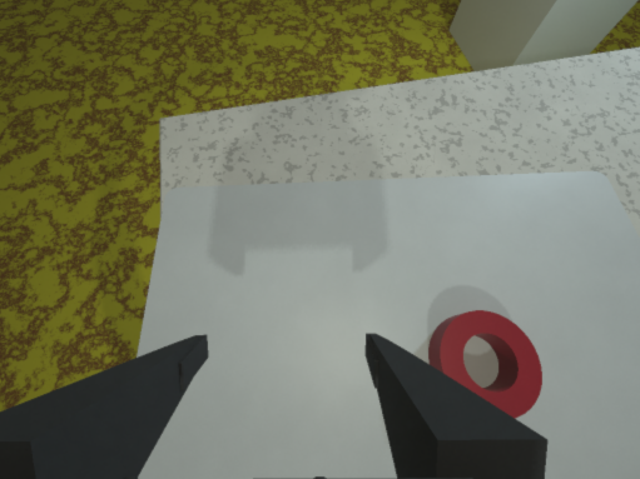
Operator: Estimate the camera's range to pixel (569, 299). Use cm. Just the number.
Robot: 20.0
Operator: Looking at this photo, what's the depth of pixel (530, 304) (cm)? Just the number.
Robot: 19.9
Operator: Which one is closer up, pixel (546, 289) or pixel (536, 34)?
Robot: pixel (546, 289)
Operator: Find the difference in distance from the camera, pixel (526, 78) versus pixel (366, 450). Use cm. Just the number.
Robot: 12.3
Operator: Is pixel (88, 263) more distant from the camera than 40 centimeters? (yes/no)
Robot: yes
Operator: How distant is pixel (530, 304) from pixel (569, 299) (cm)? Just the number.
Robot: 2.9
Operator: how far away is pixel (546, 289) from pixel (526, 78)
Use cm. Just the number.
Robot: 22.3
